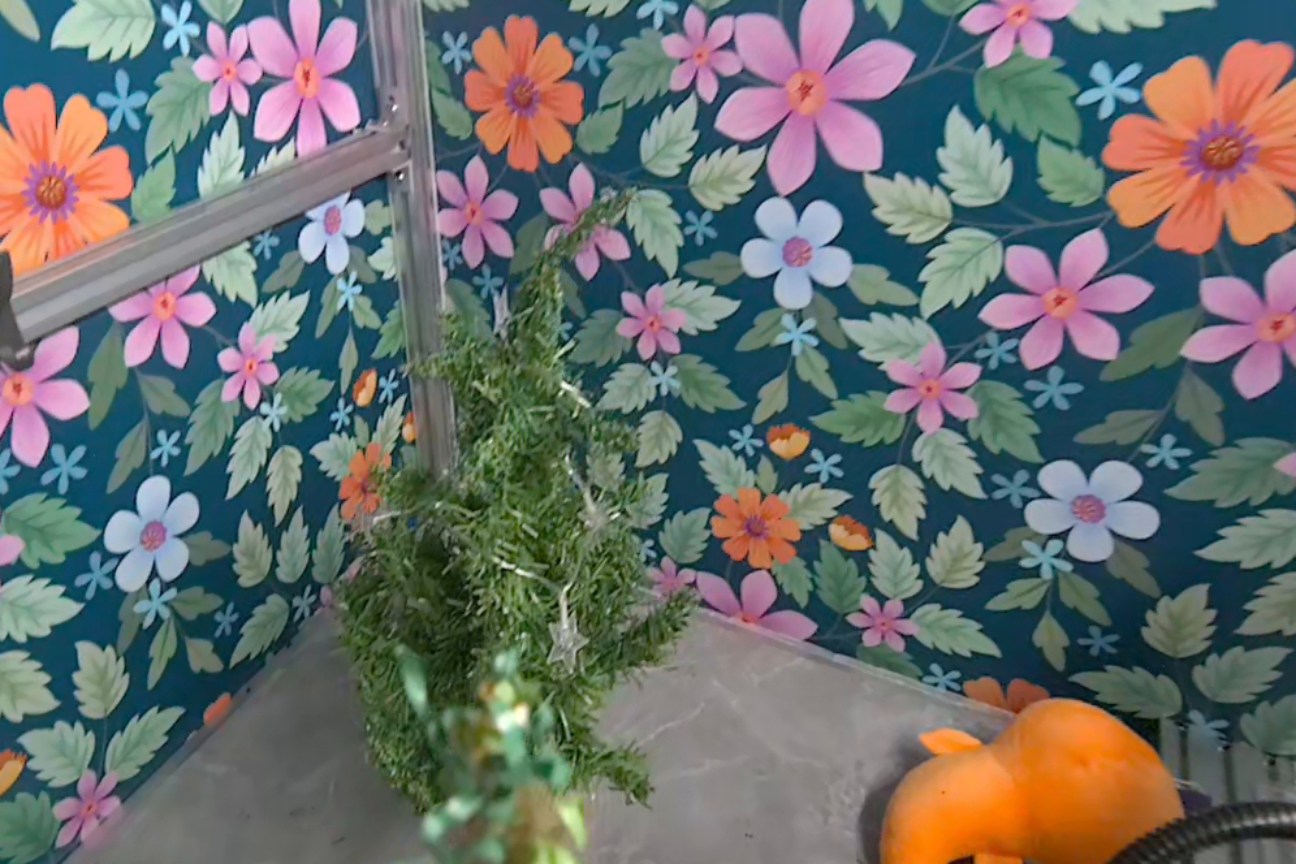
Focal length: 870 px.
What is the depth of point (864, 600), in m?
0.862
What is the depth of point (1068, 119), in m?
0.584
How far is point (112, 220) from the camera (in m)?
0.603
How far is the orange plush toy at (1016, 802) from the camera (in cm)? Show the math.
Actual size ≈ 19.9 cm
Edges: (880, 850), (1155, 754)
Size in the image = √((1155 − 880)² + (850 − 754)²) = 291 px
Depth = focal length × actual size ÷ size in the image = 870 × 19.9 ÷ 291 = 59.5 cm
